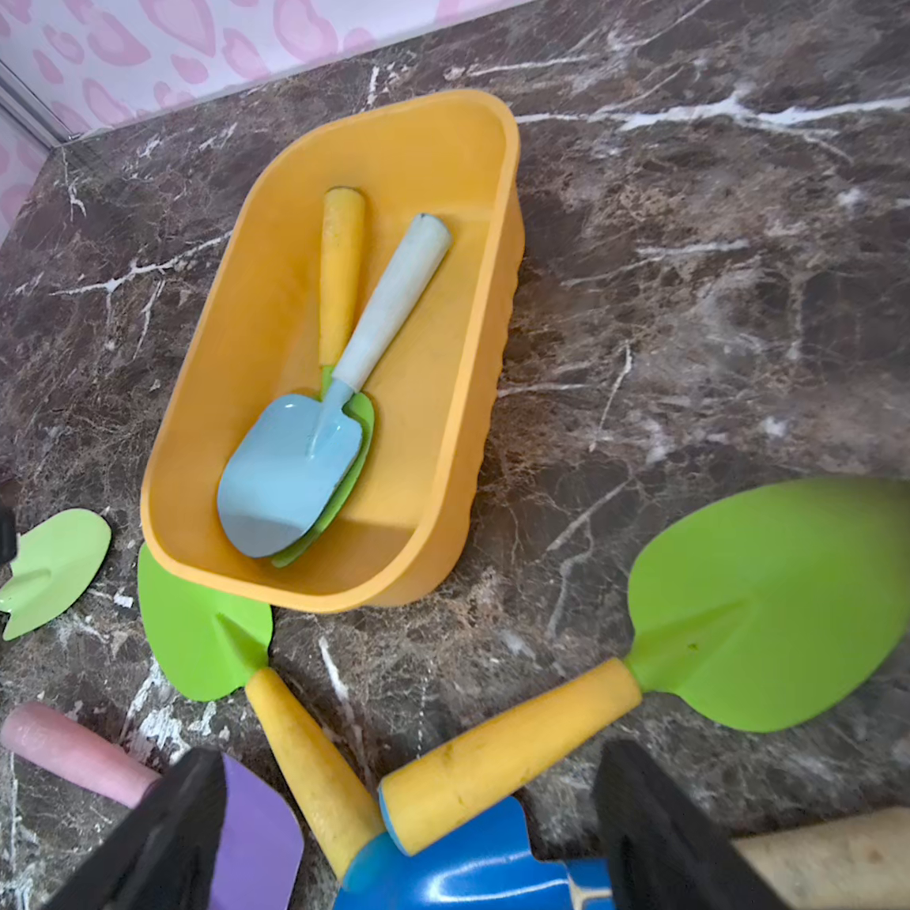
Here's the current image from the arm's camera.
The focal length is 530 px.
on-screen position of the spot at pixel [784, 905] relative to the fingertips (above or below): Below
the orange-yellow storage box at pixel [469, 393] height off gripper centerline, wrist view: Up 2.2 cm
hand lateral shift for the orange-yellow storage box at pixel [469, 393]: Right 2.5 cm
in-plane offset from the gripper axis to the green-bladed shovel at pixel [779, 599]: Right 13.5 cm, down 3.4 cm
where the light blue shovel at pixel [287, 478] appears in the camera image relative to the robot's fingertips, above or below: Above
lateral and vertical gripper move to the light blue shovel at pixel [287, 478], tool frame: Left 6.2 cm, down 3.9 cm
